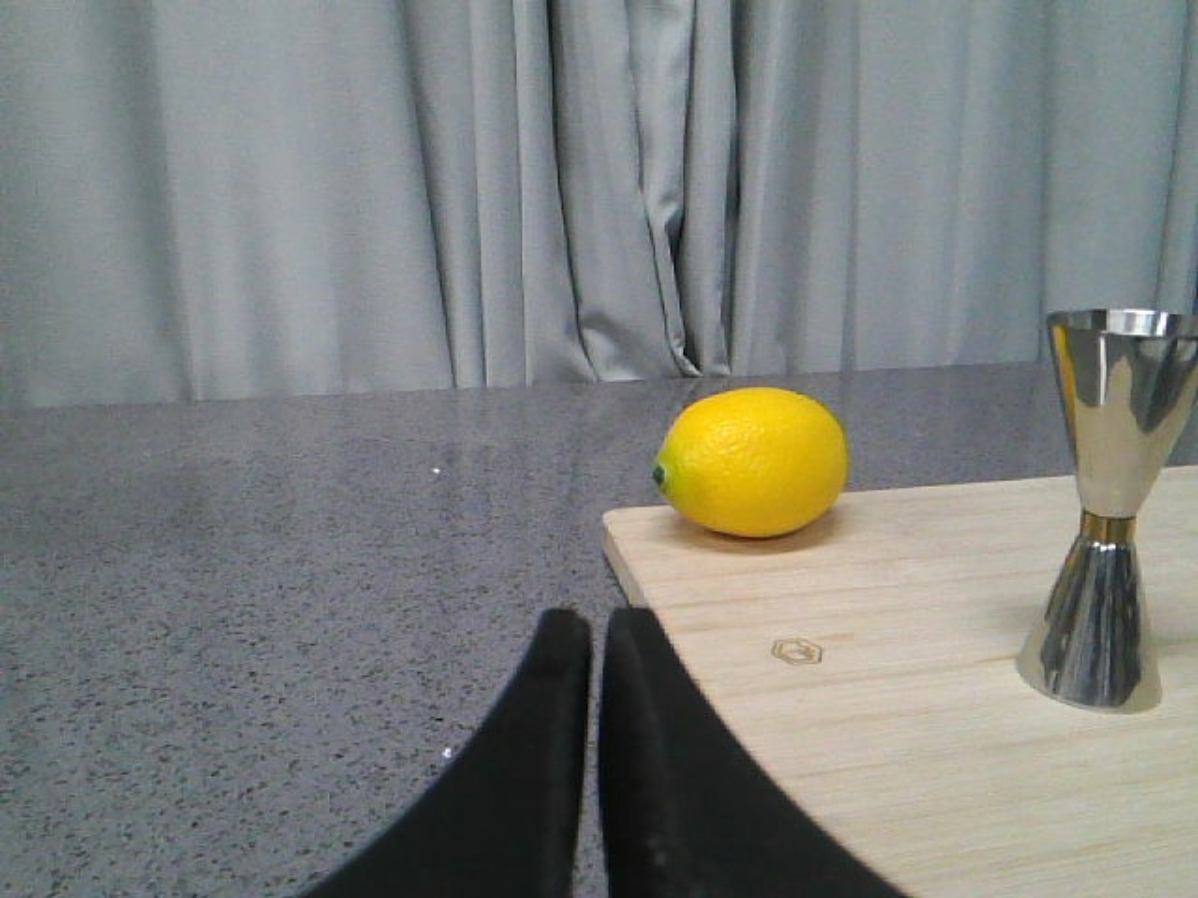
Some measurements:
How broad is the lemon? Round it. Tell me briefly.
8 cm wide.

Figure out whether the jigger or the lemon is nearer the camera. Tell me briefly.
That would be the jigger.

